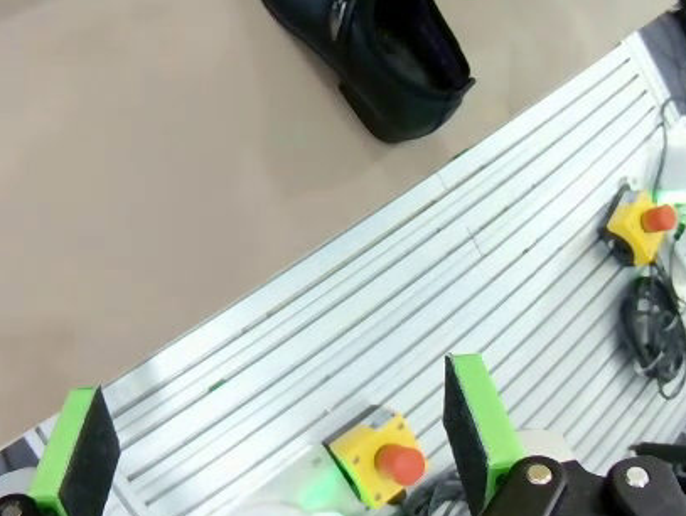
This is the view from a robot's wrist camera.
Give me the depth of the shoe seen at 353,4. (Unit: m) 0.436
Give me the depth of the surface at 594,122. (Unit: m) 0.848
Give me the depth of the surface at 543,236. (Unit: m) 0.782
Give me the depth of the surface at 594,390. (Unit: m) 0.808
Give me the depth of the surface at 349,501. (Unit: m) 0.629
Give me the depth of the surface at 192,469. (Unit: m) 0.569
